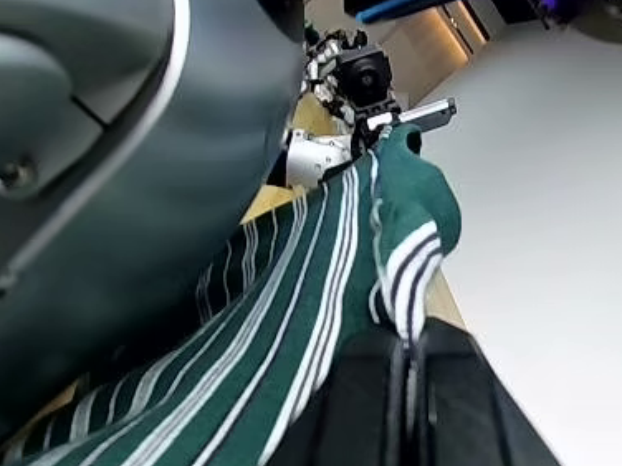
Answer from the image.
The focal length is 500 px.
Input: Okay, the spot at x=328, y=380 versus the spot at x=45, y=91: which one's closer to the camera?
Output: The spot at x=328, y=380, I think.
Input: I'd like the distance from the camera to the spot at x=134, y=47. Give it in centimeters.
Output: Somewhere near 13.6 cm.
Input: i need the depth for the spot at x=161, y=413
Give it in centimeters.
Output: The spot at x=161, y=413 sits about 12.7 cm away.
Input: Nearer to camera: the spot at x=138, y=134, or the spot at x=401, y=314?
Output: Should be the spot at x=401, y=314.
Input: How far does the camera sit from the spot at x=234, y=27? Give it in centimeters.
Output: The depth is 16.3 cm.
